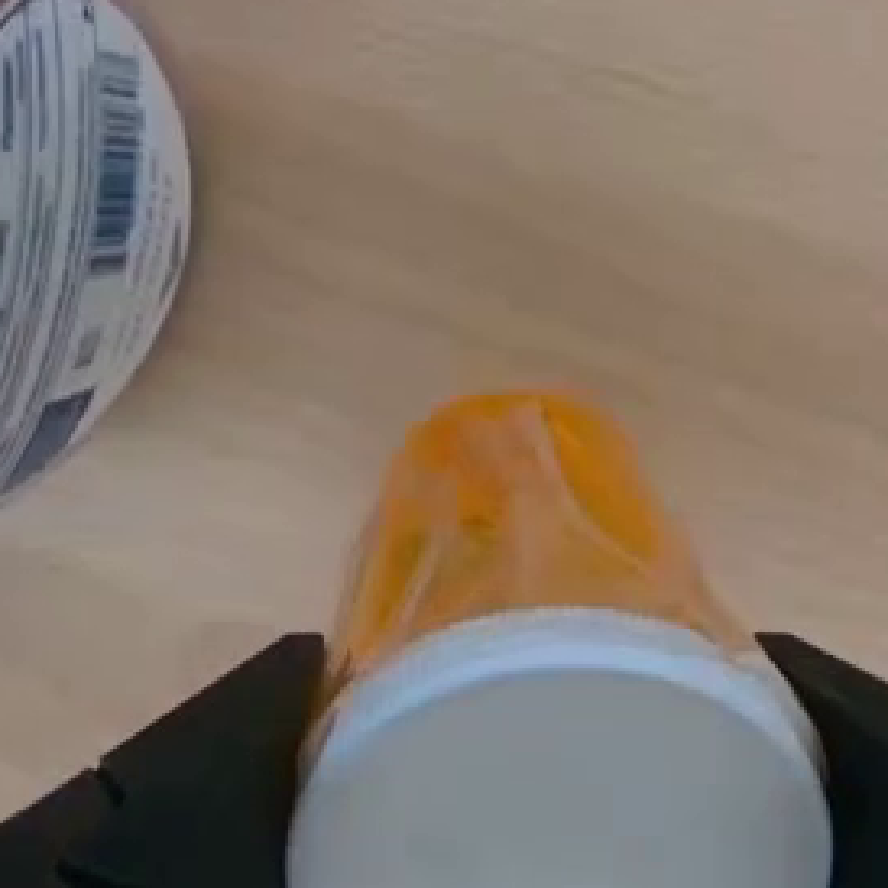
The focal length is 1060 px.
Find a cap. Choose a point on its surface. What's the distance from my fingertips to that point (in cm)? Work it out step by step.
Where the fingertips would meet: pixel (549, 672), depth ≈ 10.9 cm
Cap: pixel (562, 860), depth ≈ 8.3 cm
Forward = object depth − fingertip depth = 8.3 − 10.9 = -2.6 cm
Right of the fingertips ≈ -0.1 cm
Down from the fingertips ≈ 1.0 cm
Total distance = √(forward² + right² + down²) = √((-2.6)² + (-0.1)² + 1.0²) = 2.8 cm
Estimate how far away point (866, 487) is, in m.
0.159
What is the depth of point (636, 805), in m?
0.081
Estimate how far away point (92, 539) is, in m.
0.180
